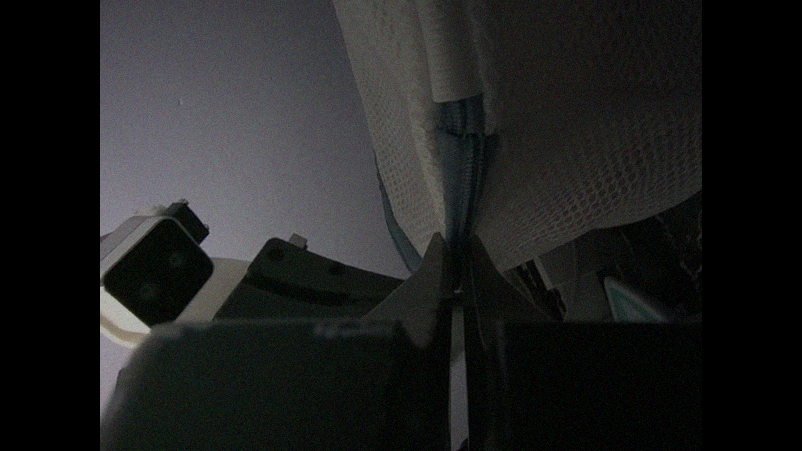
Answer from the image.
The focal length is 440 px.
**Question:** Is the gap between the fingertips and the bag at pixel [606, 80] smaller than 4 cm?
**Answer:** no

